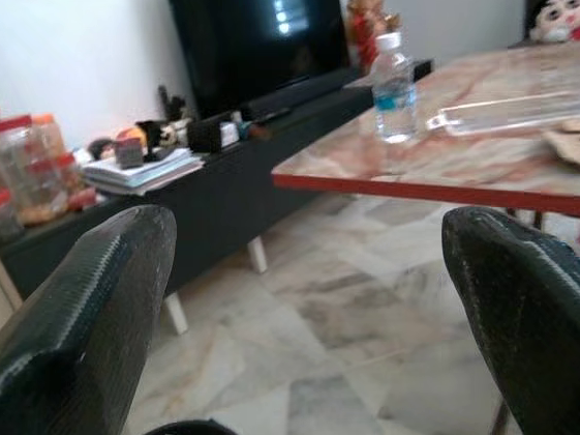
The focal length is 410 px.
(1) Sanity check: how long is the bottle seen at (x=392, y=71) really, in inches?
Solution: around 5.2in
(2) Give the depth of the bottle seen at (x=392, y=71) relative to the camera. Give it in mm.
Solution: around 494mm
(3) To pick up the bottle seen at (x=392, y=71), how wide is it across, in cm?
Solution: around 4.9cm
